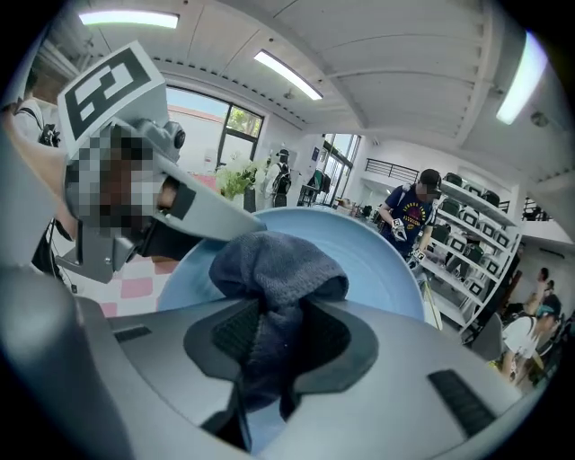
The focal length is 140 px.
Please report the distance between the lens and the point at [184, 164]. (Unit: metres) 2.498m.
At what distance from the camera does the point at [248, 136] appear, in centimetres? 307.8cm.
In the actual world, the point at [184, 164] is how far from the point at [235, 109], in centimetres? 179.5cm.
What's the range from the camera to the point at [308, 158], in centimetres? 426.5cm.
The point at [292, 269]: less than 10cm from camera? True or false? True.
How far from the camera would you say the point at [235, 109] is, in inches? 100.1in.
